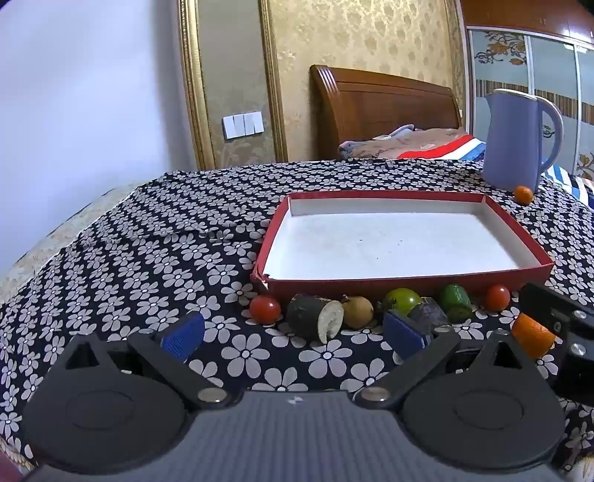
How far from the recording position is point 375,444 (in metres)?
0.04

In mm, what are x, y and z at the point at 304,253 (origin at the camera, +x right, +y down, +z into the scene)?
(13, 8, 325)

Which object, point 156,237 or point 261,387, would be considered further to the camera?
point 156,237

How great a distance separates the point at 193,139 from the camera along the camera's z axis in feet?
3.05

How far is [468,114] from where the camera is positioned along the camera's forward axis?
250.3cm

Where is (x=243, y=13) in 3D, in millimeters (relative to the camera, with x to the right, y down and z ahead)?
(-205, -954, 823)

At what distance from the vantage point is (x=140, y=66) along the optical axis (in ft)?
2.46

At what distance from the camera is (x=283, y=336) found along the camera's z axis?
21.6cm

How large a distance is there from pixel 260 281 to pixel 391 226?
20.9cm

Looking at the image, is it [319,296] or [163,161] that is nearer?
[319,296]

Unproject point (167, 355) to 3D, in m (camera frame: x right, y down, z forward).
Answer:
(-0.039, 0.034, 0.075)

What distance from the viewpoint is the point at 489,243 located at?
304 millimetres

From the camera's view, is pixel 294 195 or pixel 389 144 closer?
pixel 294 195

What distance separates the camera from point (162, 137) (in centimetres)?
92.4

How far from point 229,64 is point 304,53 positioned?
43.4 cm

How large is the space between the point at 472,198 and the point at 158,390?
17.79 inches

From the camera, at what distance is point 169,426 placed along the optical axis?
4.6 centimetres

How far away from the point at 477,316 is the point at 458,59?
122.90 inches

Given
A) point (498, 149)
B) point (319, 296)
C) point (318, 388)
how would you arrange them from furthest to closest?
point (498, 149) > point (319, 296) > point (318, 388)

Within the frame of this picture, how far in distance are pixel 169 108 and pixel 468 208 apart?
1031 mm

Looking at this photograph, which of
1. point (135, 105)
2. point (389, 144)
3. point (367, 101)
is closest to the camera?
point (135, 105)

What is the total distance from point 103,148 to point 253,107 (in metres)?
0.61

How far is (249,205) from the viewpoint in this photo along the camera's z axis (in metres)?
0.47
